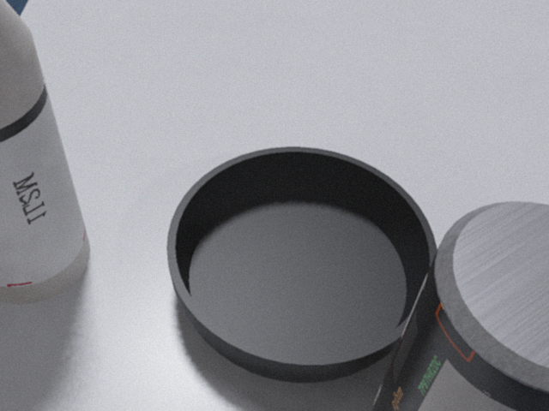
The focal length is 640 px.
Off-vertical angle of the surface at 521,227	90 deg
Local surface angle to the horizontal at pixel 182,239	82 deg
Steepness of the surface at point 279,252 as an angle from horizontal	0 deg
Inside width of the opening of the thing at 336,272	120 mm
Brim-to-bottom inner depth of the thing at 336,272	28 mm
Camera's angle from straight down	41 deg
